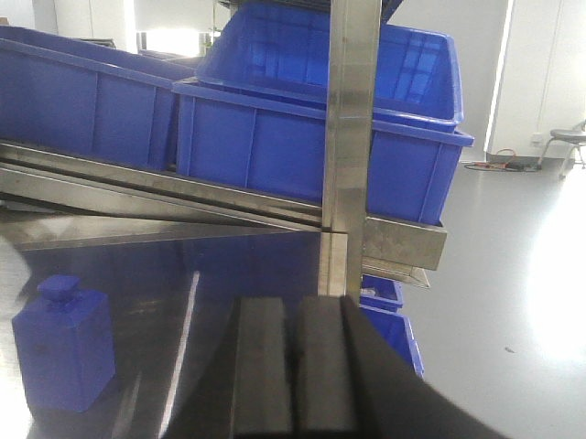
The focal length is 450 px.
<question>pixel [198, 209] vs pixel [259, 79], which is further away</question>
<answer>pixel [259, 79]</answer>
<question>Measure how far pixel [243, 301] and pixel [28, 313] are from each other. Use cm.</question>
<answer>25.3 centimetres</answer>
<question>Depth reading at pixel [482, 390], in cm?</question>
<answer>140.5 centimetres</answer>
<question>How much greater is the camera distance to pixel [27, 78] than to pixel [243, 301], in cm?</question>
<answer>65.7 centimetres</answer>
